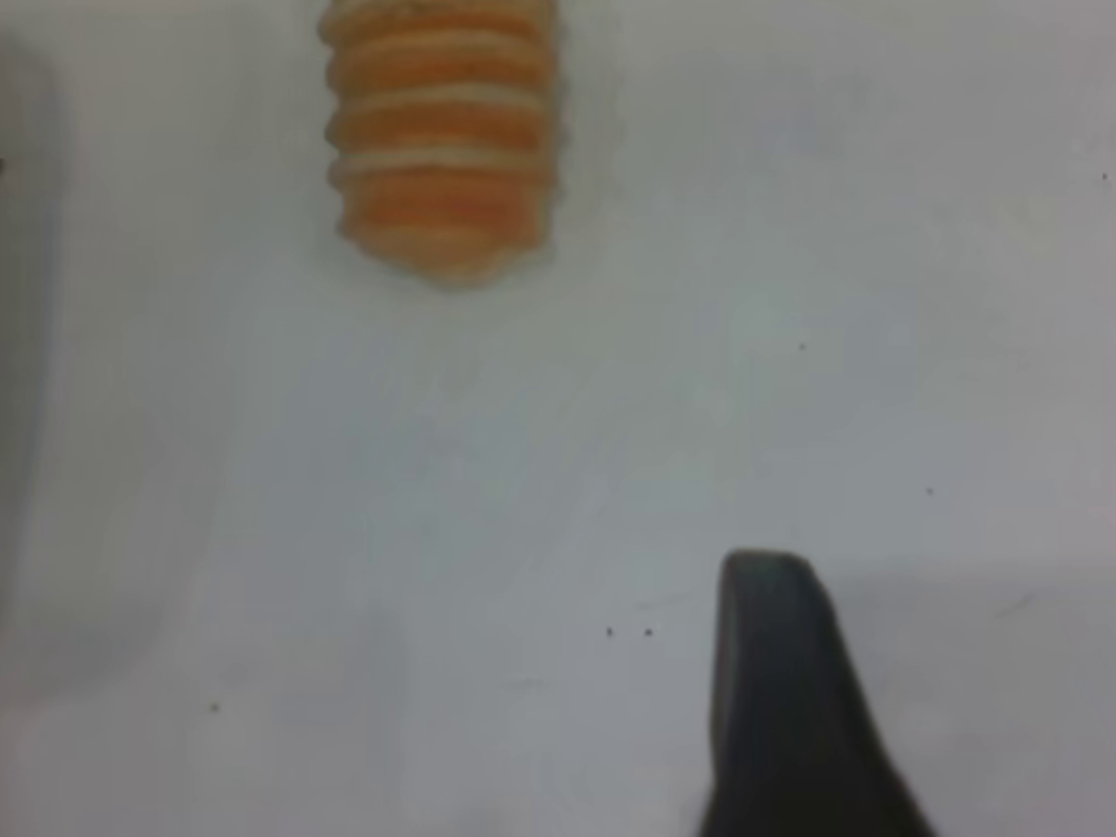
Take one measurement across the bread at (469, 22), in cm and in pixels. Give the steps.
True size ≈ 6.3 cm
Opposite edges: (319, 27), (554, 20)
Apparent size = √((554 − 319)² + (27 − 20)²) = 235 px
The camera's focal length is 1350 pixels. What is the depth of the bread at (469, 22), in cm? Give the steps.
Depth = focal length × true size ÷ apparent size = 1350 × 6.3 ÷ 235 = 36.2 cm
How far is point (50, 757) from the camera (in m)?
0.365
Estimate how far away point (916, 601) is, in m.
0.336
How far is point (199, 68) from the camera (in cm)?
40.7
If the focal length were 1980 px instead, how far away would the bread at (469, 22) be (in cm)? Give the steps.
Depth = focal length × true size ÷ apparent size = 1980 × 6.3 ÷ 235 = 53.1 cm
